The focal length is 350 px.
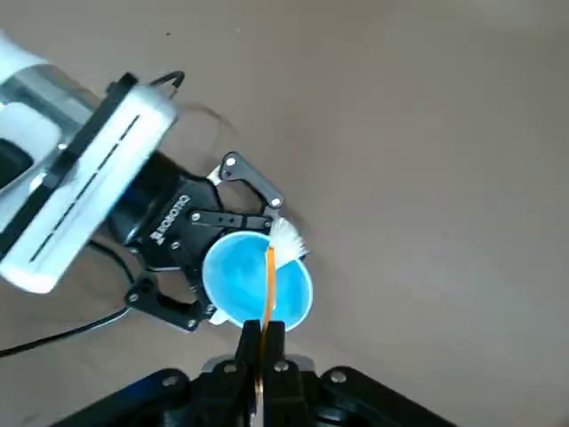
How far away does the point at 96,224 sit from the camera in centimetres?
16.9

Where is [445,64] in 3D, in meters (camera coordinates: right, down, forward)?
(0.164, -0.154, 0.350)

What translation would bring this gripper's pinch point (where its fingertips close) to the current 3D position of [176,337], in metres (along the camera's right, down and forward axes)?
(-0.098, 0.065, 0.178)

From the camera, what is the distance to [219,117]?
344 millimetres

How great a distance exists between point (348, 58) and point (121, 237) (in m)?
0.27

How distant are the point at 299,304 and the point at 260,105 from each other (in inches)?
7.91

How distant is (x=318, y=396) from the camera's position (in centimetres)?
10.2

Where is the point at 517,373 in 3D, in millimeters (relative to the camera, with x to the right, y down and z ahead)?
(228, 155, 335)

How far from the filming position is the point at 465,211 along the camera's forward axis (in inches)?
13.51

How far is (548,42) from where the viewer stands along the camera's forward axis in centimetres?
35.2

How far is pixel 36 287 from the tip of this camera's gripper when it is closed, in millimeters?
114

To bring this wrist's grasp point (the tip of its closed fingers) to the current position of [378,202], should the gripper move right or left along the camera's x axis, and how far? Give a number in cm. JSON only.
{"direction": "right", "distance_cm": 10.1}

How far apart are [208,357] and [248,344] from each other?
0.763ft

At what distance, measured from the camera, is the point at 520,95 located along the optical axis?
0.35m

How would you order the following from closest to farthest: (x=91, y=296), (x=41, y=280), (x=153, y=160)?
(x=41, y=280), (x=153, y=160), (x=91, y=296)

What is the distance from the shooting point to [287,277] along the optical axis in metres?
0.27

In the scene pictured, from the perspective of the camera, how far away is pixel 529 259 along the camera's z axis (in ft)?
1.12

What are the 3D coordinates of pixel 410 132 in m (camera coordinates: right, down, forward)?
(0.126, -0.083, 0.346)

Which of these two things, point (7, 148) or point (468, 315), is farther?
point (468, 315)

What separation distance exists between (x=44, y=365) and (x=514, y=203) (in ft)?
1.61

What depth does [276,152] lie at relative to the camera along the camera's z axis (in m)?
0.34

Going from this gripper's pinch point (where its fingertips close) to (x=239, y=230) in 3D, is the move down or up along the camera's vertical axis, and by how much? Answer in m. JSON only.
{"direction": "up", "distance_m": 0.043}

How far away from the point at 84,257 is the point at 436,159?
36.2cm

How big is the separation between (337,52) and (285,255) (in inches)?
9.58

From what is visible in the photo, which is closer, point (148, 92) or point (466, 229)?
point (148, 92)

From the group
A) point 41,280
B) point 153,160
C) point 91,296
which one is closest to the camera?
point 41,280

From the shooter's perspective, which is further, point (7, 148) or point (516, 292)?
point (516, 292)
